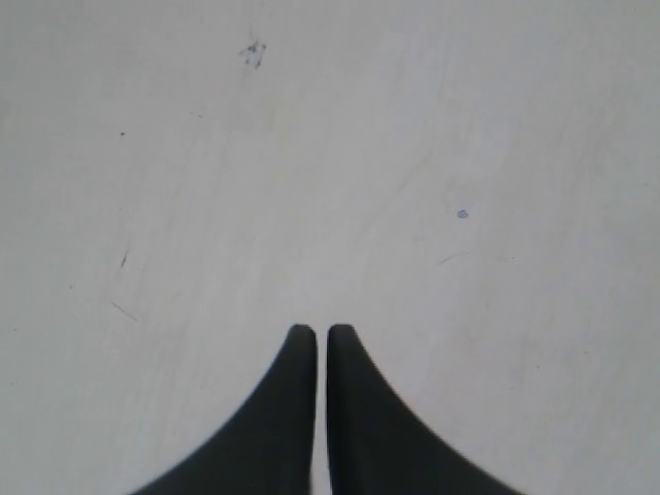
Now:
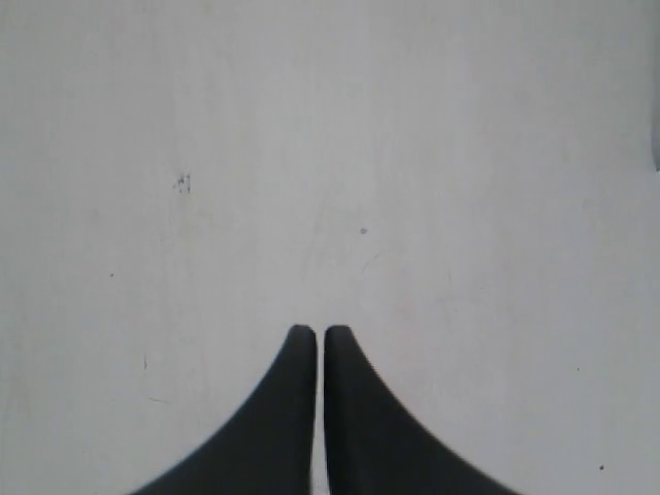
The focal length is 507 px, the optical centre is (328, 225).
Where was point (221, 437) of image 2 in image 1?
on the gripper
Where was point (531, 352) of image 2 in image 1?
[607, 456]
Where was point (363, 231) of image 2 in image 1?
[461, 214]
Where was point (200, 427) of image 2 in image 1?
[159, 366]
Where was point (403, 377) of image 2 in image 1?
[430, 417]
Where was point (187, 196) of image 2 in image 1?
[253, 73]
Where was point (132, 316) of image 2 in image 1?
[129, 197]
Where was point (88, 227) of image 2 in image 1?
[115, 61]
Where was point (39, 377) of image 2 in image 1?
out of view
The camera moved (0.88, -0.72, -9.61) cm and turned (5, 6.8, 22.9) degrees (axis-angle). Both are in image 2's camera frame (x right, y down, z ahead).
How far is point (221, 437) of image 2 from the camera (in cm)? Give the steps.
Match in image 1: it moves with the camera, so can't triangulate
Depth ~ 7.2 cm
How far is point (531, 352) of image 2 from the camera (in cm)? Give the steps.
Match in image 1: (607, 456)
Lens distortion: small
Corrected for the turn = (607, 456) rotated by (-5, -6.8, -22.9) degrees = (614, 380)
Disparity in x = 614 - 531 = 83 px
Pixels from centre = 614 - 328 = 286 px
Depth = (focal length * move right - pixels from centre * move ahead) / disparity = (507 * 0.88 - 286 * (-9.61)) / 83 = (446.16 - (-2748.46)) / 83 = 3194.62 / 83 = 38.5 cm
